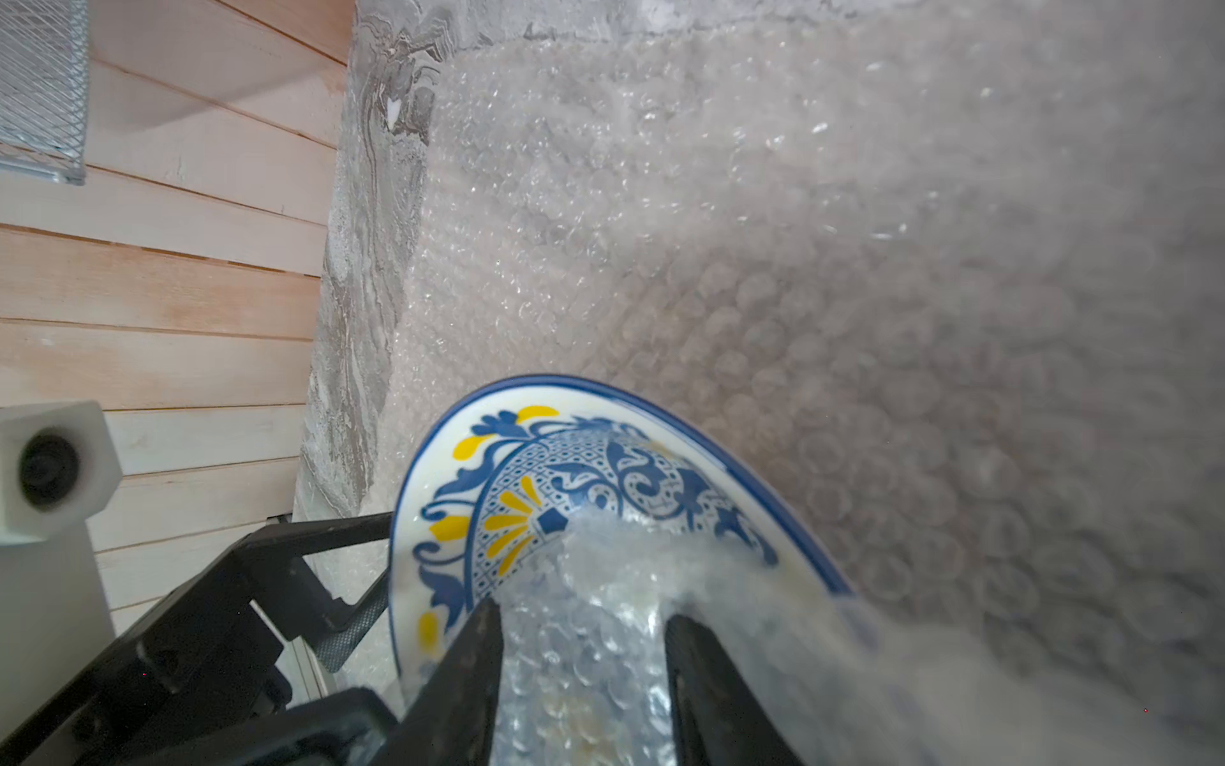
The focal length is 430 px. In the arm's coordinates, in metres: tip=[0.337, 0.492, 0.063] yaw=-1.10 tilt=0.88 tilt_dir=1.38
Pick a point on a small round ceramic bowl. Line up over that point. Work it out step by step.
Small round ceramic bowl: at (546, 448)
Where the gripper would land: (700, 564)
Offset right in the picture ≈ -0.017 m
Offset up in the picture ≈ 0.035 m
Picture right, in the arm's axes = (cos(yaw), sin(yaw)) = (cos(-1.10), sin(-1.10)) = (0.454, -0.891)
Picture up, in the arm's axes = (-sin(yaw), cos(yaw)) = (0.891, 0.454)
Move = offset right × picture right + offset up × picture up = -0.017 × (0.454, -0.891) + 0.035 × (0.891, 0.454) = (0.023, 0.031) m
New position = tip + move = (0.337, 0.492) + (0.023, 0.031) = (0.360, 0.523) m
Distance to move = √(0.023² + 0.031²) = 0.039 m
Lined up before the move (within 0.02 m)? 0.039 ≥ 0.02, so no
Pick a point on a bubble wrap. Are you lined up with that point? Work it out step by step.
Bubble wrap: at (865, 227)
Where the gripper would land: (700, 564)
Offset right in the picture ≈ 0.044 m
Offset up in the picture ≈ 0.084 m
Picture right, in the arm's axes = (cos(yaw), sin(yaw)) = (cos(-1.10), sin(-1.10)) = (0.454, -0.891)
Picture up, in the arm's axes = (-sin(yaw), cos(yaw)) = (0.891, 0.454)
Move = offset right × picture right + offset up × picture up = 0.044 × (0.454, -0.891) + 0.084 × (0.891, 0.454) = (0.095, -0.001) m
New position = tip + move = (0.337, 0.492) + (0.095, -0.001) = (0.432, 0.491) m
Distance to move = √(0.095² + (-0.001)²) = 0.095 m
Lined up (within 0.02 m)? 0.095 ≥ 0.02, so no
